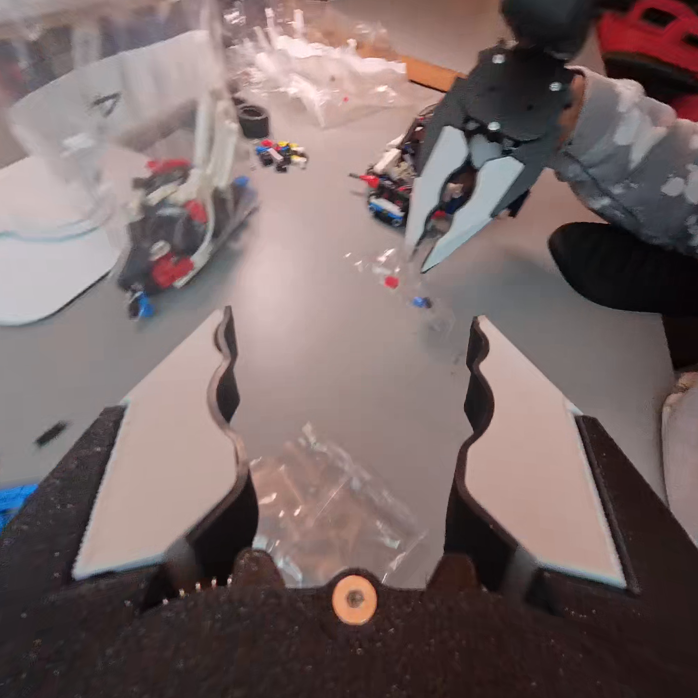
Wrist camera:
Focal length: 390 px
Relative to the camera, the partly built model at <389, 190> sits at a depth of 400 mm.
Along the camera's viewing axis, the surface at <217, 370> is 101 mm out.
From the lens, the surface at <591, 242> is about 419 mm away.
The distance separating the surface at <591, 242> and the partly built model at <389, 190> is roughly 230 mm.
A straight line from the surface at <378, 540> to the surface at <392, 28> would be 891 mm long.
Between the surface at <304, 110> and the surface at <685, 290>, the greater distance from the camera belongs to the surface at <304, 110>.
